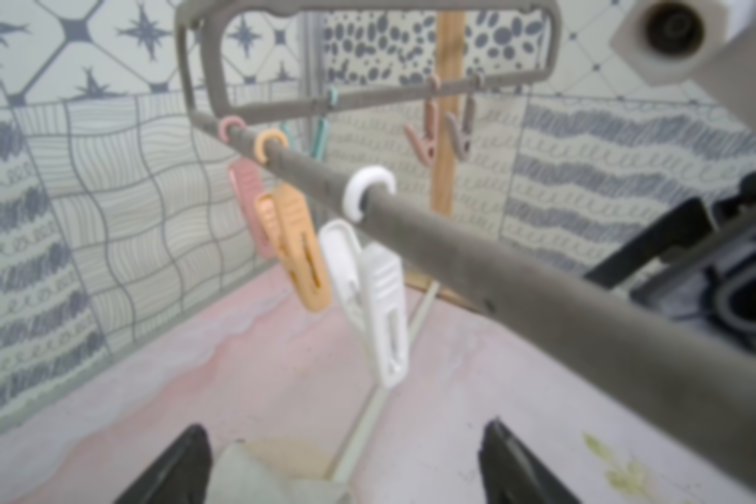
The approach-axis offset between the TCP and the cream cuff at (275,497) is 82mm.
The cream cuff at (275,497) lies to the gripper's left.
